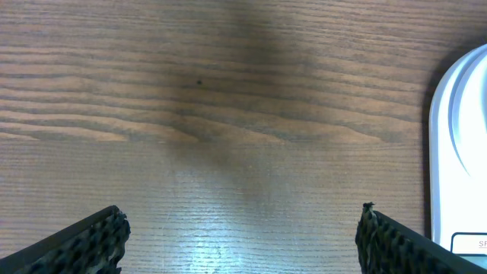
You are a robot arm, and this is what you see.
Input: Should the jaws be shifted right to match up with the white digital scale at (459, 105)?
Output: Yes.
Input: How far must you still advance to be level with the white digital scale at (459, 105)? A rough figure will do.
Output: 4 in along the approach axis.
